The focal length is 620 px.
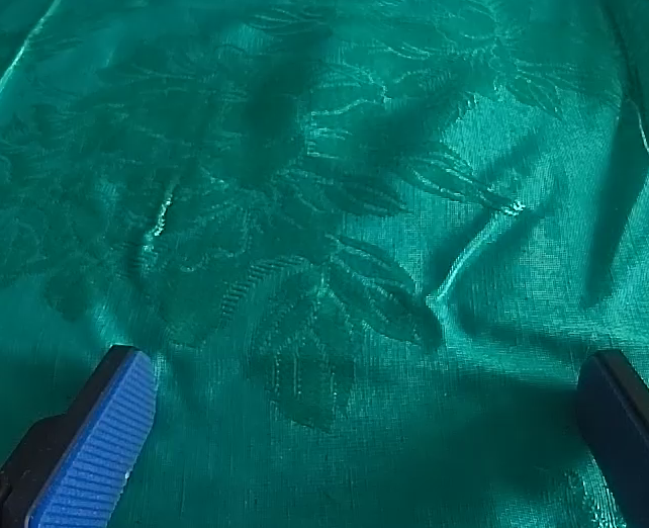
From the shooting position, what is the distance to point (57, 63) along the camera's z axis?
7.34 inches

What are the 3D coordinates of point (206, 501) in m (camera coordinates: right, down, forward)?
(-0.022, 0.044, 0.108)

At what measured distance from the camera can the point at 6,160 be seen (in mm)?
161

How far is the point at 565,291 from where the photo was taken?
0.127 metres

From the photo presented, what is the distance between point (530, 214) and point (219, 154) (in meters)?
0.079

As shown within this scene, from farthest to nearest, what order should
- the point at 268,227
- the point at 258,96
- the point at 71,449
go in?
1. the point at 258,96
2. the point at 268,227
3. the point at 71,449

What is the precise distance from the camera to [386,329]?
12.6cm

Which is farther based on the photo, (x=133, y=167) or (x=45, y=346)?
(x=133, y=167)

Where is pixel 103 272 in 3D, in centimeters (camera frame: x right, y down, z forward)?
(-5.1, 0.3, 13.8)

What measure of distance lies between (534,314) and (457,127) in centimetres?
5.7

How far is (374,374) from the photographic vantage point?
121mm

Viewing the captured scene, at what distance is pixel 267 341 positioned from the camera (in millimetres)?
126

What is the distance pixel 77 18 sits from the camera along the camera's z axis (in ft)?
0.662

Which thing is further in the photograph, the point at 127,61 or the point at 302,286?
the point at 127,61

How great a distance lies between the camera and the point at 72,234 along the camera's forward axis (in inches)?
5.71

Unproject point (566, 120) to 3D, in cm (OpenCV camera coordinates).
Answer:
(6.5, -3.8, 15.7)

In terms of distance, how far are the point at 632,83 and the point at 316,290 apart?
113mm

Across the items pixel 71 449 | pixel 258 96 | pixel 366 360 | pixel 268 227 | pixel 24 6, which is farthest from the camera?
pixel 24 6

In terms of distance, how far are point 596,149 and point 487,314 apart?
5.9 cm

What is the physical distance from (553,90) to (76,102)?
141mm

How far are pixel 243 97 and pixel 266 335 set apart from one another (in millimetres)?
75

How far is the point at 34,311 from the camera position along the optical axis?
0.132 meters
